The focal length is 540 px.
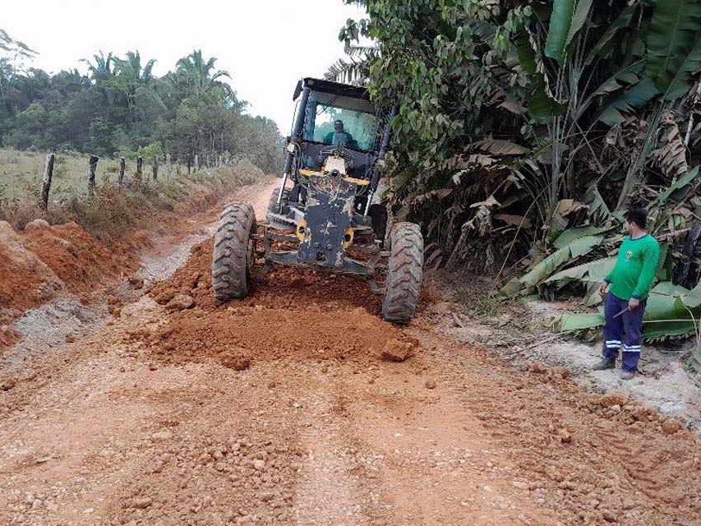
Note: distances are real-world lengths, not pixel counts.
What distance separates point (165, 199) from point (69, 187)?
111 inches

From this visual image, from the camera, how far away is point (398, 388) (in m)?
4.84

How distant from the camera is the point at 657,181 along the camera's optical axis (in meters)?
7.14

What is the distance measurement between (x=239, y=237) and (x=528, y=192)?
14.5 ft

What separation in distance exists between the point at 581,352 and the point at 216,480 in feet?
13.4

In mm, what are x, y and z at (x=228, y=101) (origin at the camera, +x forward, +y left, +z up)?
(49026, 11228, 14806)

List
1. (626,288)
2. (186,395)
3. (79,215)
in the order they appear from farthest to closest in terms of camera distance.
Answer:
(79,215), (626,288), (186,395)

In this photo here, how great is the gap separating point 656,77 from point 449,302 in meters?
3.85

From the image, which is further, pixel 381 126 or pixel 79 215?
pixel 79 215

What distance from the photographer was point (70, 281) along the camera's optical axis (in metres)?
7.26

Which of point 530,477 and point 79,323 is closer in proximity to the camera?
point 530,477

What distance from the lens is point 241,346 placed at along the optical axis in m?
5.42

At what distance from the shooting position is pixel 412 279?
20.6 feet

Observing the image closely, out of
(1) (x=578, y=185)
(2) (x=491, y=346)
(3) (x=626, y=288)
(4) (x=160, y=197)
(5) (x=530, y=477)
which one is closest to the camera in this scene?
(5) (x=530, y=477)

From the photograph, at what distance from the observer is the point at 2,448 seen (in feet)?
11.4

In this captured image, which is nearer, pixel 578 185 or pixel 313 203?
pixel 313 203

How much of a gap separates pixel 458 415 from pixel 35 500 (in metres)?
2.98

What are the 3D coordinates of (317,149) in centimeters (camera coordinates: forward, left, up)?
(780, 48, 164)

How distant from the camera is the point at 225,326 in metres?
5.70

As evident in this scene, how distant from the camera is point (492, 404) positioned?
458 cm

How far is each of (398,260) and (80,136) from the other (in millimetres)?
36803

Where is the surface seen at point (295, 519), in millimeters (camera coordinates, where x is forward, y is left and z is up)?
(2923, 300, -1398)

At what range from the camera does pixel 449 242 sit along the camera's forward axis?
9.24 meters
